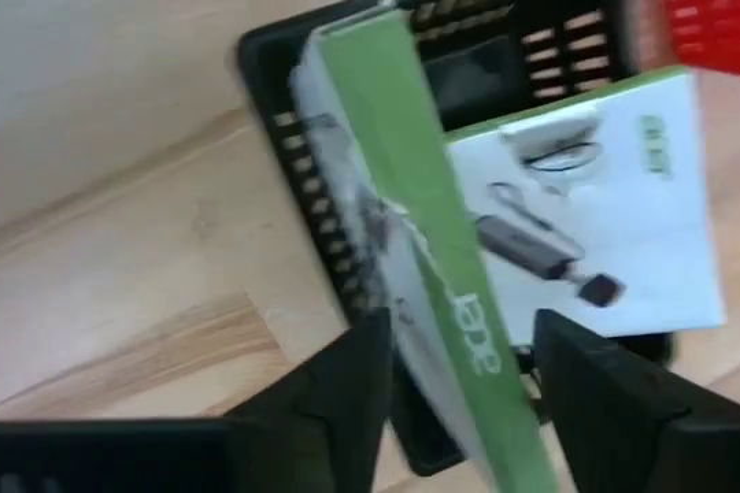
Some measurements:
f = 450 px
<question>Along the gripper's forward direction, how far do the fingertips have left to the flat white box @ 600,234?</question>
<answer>approx. 0.035 m</answer>
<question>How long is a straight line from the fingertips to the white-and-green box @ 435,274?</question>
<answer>approx. 0.020 m</answer>
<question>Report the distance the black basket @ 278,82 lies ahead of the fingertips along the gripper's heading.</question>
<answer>approx. 0.024 m</answer>
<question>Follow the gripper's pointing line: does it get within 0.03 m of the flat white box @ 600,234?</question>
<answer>no</answer>
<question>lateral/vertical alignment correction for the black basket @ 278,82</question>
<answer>left: 0.047 m / up: 0.057 m</answer>
